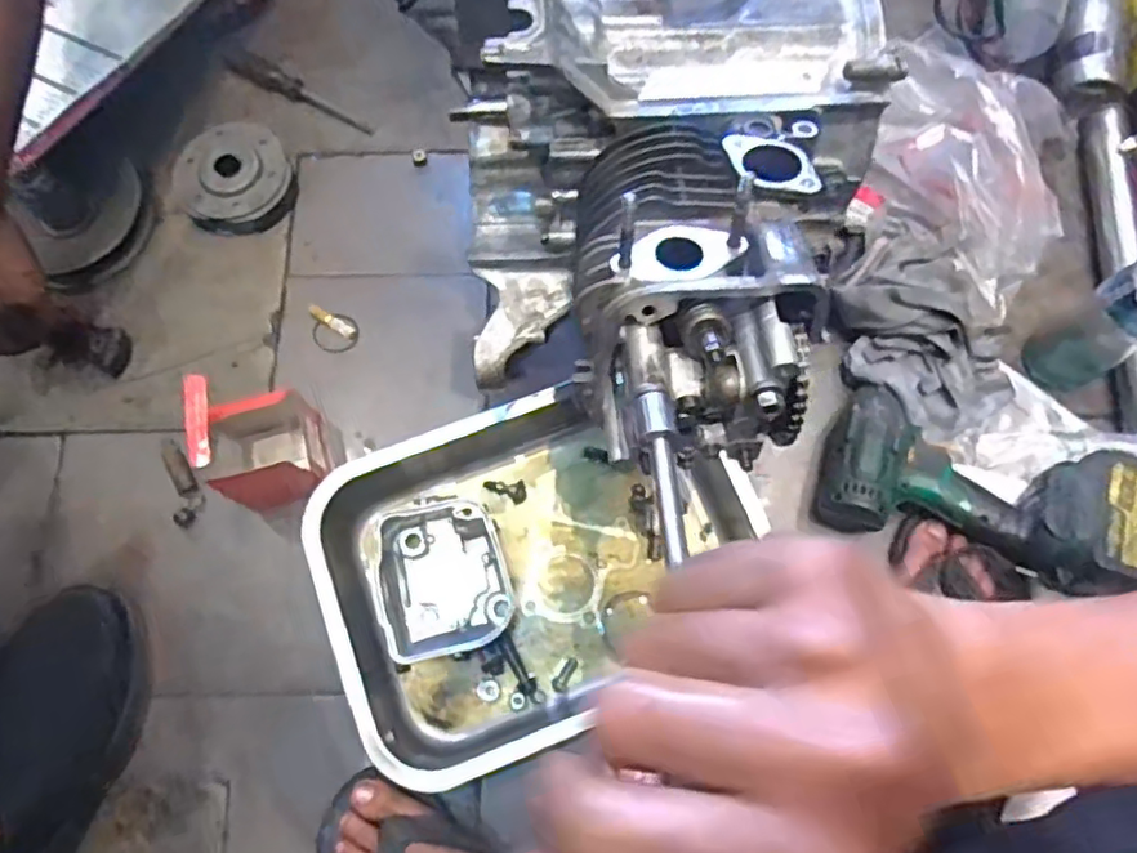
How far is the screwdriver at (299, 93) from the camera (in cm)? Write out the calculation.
Opposite edges: (223, 55), (373, 131)
Physical size across the line of sight ≈ 17.4 cm
Apparent size = √((373 - 223)² + (131 - 55)²) = 168 px
Focal length ≈ 770 px
Distance from the camera = focal length × physical size / apparent size = 770 × 17.4 / 168 = 79.7 cm
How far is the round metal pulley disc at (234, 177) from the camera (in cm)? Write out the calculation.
Opposite edges: (171, 179), (297, 180)
Physical size across the line of sight ≈ 12.5 cm
Apparent size = √((297 - 171)² + (180 - 179)²) = 126 px
Distance from the camera = focal length × physical size / apparent size = 770 × 12.5 / 126 = 76.4 cm
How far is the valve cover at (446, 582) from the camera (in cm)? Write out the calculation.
Opposite edges: (446, 500), (446, 656)
Physical size across the line of sight ≈ 13.0 cm
Apparent size = 656 - 500 = 156 px
Distance from the camera = focal length × physical size / apparent size = 770 × 13.0 / 156 = 64.2 cm
